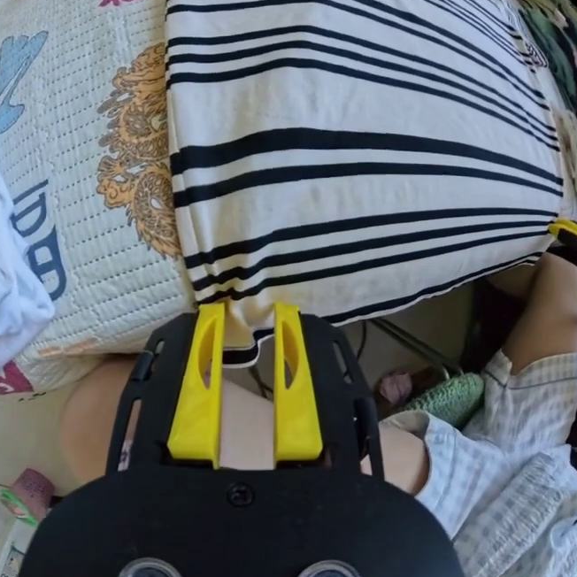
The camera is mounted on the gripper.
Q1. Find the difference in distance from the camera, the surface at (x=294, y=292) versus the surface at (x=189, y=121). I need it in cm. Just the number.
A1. 5.1

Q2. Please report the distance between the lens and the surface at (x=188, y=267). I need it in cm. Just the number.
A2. 13.3

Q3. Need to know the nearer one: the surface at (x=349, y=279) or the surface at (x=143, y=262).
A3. surface at (x=143, y=262)

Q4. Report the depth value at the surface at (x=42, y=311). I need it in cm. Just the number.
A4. 10.3

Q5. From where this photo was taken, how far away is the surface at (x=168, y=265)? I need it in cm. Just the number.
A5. 13.2

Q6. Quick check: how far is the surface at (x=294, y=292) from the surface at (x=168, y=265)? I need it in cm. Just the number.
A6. 8.3

